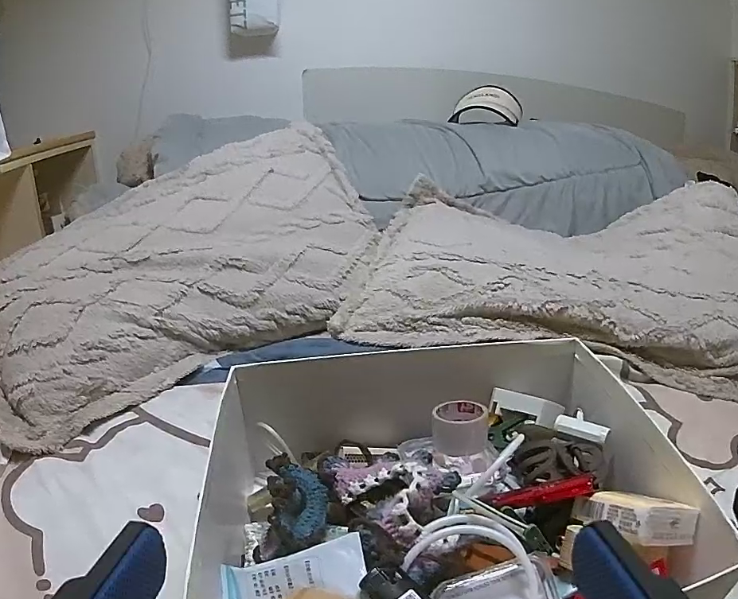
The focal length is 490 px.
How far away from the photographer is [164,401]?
1.676 ft

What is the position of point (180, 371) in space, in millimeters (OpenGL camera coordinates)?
(-228, -82, -555)

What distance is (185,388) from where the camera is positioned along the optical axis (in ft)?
1.763

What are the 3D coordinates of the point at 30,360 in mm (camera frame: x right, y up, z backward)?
(-377, -51, -449)

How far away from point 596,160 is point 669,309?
0.519m

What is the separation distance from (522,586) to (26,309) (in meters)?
0.590

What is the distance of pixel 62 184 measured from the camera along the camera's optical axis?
3.661ft

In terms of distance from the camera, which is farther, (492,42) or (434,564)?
(492,42)

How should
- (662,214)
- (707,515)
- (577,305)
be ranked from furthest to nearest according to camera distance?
1. (662,214)
2. (577,305)
3. (707,515)

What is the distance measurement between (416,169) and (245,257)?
0.407 meters

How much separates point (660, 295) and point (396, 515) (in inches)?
20.05

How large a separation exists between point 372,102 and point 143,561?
1.224 metres

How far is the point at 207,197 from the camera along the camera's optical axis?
0.724 metres

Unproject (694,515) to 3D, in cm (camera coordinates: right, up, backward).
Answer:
(20.4, -12.3, -23.2)

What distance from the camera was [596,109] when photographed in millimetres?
1230

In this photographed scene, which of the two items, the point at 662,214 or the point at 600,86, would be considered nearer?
the point at 662,214

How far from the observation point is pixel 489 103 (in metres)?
1.019

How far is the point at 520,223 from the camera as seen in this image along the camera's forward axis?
938 millimetres

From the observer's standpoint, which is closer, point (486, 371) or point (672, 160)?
point (486, 371)

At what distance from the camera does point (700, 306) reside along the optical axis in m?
0.538

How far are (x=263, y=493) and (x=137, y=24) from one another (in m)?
1.199

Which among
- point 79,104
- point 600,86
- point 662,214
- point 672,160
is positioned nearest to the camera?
point 662,214

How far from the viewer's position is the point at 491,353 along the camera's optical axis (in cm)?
40.7
